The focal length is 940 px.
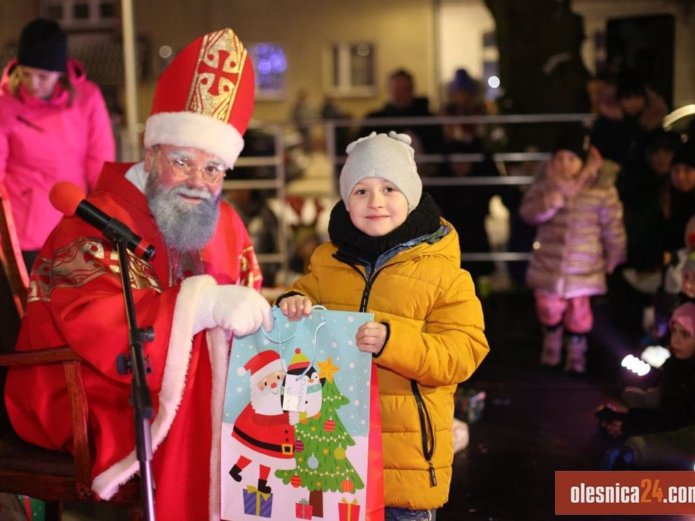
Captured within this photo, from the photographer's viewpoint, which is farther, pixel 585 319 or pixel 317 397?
pixel 585 319

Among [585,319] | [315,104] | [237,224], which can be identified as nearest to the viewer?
[237,224]

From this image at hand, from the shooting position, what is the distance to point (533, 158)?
7496 millimetres

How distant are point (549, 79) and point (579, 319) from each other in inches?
163

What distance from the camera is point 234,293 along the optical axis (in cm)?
243

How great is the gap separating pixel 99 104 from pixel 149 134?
5.76 ft

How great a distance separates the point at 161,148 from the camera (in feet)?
9.65

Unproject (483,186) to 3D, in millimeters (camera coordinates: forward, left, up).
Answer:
(7544, -1086, 596)

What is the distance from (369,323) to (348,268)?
0.33 metres

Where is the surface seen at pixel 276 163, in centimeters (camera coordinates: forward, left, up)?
(746, 57, 77)

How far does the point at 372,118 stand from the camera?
7504 mm

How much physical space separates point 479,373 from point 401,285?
9.92 ft

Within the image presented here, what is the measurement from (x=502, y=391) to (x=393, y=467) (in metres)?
2.67

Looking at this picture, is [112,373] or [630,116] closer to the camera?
[112,373]

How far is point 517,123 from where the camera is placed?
889cm

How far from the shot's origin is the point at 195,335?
2.54 m

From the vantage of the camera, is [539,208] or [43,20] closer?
[43,20]

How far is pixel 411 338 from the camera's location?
233 cm

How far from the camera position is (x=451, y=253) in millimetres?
2585

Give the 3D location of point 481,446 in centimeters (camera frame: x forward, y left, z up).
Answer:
(421, -60, -83)

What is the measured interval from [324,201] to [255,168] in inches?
174

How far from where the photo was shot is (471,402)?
446 centimetres

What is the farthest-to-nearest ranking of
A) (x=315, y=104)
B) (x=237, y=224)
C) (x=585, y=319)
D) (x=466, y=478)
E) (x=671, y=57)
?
(x=315, y=104) > (x=671, y=57) > (x=585, y=319) > (x=466, y=478) > (x=237, y=224)
